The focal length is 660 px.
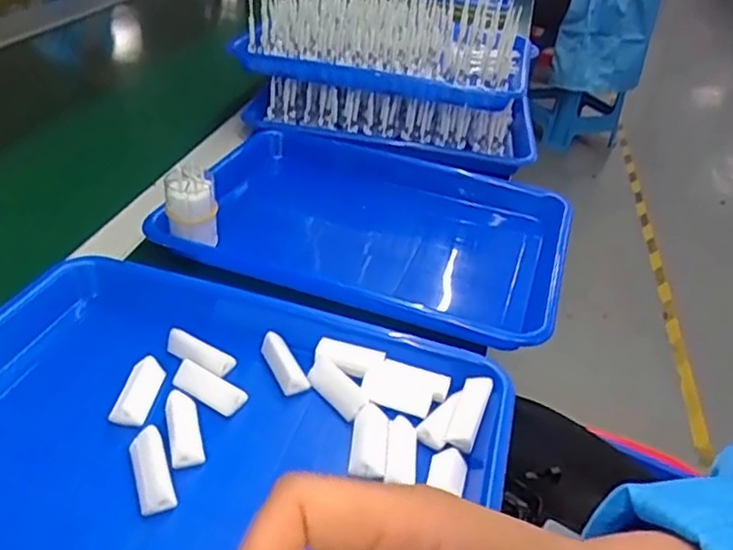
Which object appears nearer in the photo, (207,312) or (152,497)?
(152,497)

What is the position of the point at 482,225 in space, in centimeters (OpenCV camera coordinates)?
(12.0, -5.1, 69.0)

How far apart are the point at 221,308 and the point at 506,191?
33.3cm

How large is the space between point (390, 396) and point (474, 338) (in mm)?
87

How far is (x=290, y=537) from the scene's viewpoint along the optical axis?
7.34 inches

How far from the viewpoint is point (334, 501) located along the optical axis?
191 mm

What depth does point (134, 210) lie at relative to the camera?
0.55 m

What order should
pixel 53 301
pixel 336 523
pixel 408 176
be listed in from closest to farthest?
pixel 336 523 < pixel 53 301 < pixel 408 176

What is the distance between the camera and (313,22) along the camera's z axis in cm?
75.4

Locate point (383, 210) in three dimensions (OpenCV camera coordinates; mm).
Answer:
(19, -70, 721)

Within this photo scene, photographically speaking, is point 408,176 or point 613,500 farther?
point 408,176

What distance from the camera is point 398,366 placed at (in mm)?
450

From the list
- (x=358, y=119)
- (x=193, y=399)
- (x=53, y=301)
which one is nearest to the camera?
(x=193, y=399)

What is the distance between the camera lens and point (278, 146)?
0.72 meters

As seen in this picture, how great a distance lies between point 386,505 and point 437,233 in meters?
0.53

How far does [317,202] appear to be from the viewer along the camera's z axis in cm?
73.4

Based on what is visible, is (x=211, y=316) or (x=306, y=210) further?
(x=306, y=210)

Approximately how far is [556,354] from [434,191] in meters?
1.29

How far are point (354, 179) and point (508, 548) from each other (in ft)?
1.82

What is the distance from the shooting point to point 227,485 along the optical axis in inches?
14.48

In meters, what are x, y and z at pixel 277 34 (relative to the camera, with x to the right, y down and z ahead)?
(-0.103, -0.279, 0.761)

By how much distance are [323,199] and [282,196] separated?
0.05m

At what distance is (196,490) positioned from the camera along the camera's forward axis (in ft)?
1.19
